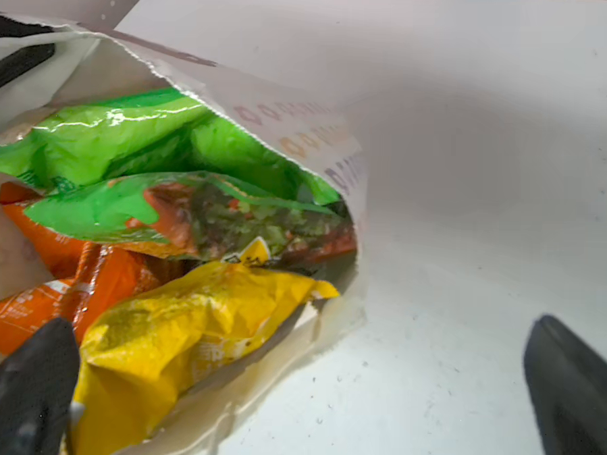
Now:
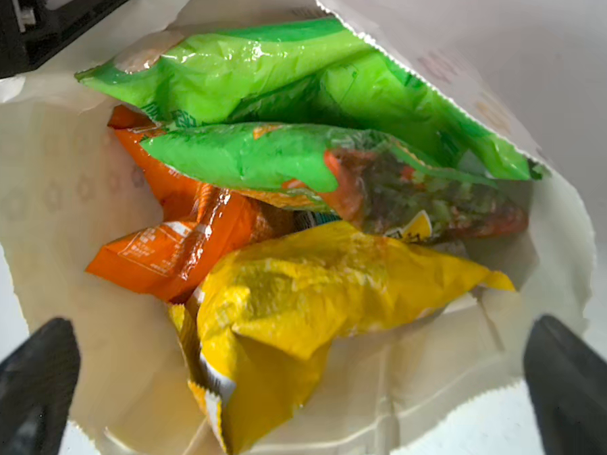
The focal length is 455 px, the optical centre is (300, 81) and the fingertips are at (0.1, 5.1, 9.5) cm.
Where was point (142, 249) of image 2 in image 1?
[19, 310]
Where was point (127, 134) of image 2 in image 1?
[14, 208]
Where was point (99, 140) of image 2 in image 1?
out of view
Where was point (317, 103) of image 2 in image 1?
[193, 160]
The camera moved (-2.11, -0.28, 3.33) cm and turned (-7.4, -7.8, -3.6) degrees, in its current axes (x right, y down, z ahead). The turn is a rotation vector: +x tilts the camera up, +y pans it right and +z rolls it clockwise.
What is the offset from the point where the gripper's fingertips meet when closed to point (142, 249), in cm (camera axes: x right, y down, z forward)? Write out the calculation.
In image 1: (19, 310)
Lens distortion: small, but non-square pixels can throw off triangulation
Depth ≈ 21.1 cm
Right of the camera ≈ -7.4 cm
Down from the camera ≈ 7.3 cm
Offset = (right, down, depth) - fingertips = (-7.4, 7.3, 21.1) - (0.1, 5.1, 9.5) = (-7.5, 2.2, 11.6) cm
Between the fingers? no
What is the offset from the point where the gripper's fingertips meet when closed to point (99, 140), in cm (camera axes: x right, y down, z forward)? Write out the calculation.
In image 1: out of view, so can't triangulate
Depth ≈ 23.5 cm
Right of the camera = (x - centre x) · depth / focal length = (99 - 300) · 23.5 / 455 = -10.4 cm
Down from the camera = (y - centre y) · depth / focal length = (140 - 81) · 23.5 / 455 = 3.0 cm
Offset = (right, down, depth) - fingertips = (-10.4, 3.0, 23.5) - (0.1, 5.1, 9.5) = (-10.5, -2.1, 14.0) cm
Between the fingers? no
